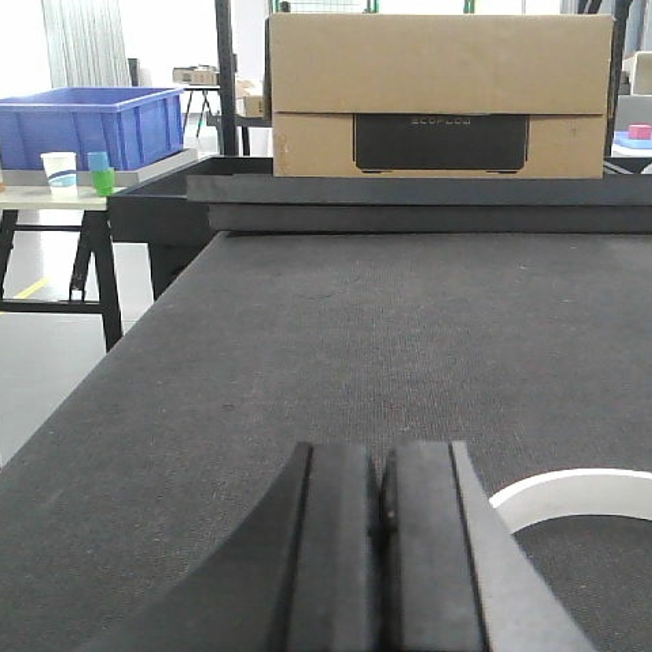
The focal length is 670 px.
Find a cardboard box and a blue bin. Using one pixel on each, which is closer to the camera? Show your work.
Cardboard box: pixel (436, 95), depth ≈ 91.0 cm
Blue bin: pixel (84, 125), depth ≈ 143.6 cm
Compare the depths: 91.0 < 143.6
Closer: cardboard box
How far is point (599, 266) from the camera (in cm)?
80.1
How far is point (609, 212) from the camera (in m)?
0.939
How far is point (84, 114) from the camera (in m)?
1.428
